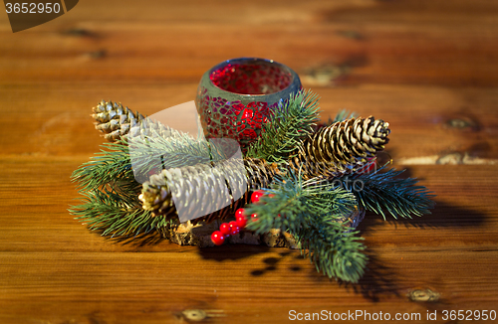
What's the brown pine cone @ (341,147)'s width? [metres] About 0.040 metres.
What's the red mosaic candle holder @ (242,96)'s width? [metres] About 0.089 metres.
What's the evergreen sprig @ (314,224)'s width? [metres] About 0.051 metres.
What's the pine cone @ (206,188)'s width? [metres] About 0.043 metres.
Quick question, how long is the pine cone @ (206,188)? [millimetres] 105 millimetres, roughly.
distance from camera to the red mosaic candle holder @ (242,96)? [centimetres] Close to 55.2 centimetres.
